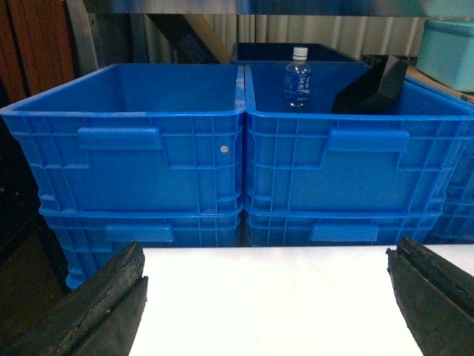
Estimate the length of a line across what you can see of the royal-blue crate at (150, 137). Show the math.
Actual size: about 29.8 cm
Opposite edges: (14, 136), (240, 139)
Apparent size = sqrt((240 - 14)^2 + (139 - 136)^2) = 226 px
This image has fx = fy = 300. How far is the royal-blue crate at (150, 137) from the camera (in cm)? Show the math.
Distance = focal length * actual size / apparent size = 300 * 29.8 / 226 = 39.6 cm
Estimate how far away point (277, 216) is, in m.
0.45
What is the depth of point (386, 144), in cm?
38.0
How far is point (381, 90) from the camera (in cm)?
55.8
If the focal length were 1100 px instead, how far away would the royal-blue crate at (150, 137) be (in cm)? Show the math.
Distance = focal length * actual size / apparent size = 1100 * 29.8 / 226 = 145.0 cm
